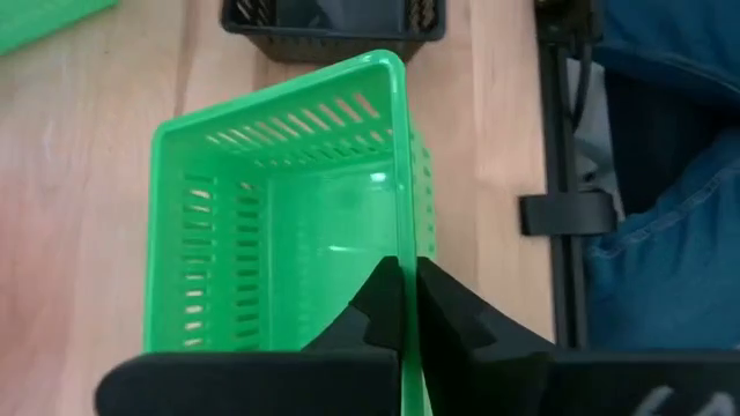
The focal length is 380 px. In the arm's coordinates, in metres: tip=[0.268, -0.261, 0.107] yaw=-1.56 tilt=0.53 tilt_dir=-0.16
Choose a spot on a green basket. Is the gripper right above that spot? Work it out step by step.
Green basket: at (288, 218)
Going straight down, the gripper lands at: (373, 277)
Offset right in the picture ≈ -0.046 m
Offset up in the picture ≈ 0.029 m
Picture right, in the arm's axes = (cos(yaw), sin(yaw)) = (cos(-1.56), sin(-1.56)) = (0.011, -1.000)
Picture up, in the arm's axes = (-sin(yaw), cos(yaw)) = (1.000, 0.011)
Move = offset right · picture right + offset up · picture up = -0.046 · (0.011, -1.000) + 0.029 · (1.000, 0.011) = (0.028, 0.046) m
New position = tip + move = (0.268, -0.261) + (0.028, 0.046) = (0.296, -0.215) m
Distance to move = √(0.028² + 0.046²) = 0.054 m
Lined up (within 0.02 m)? 0.054 ≥ 0.02, so no
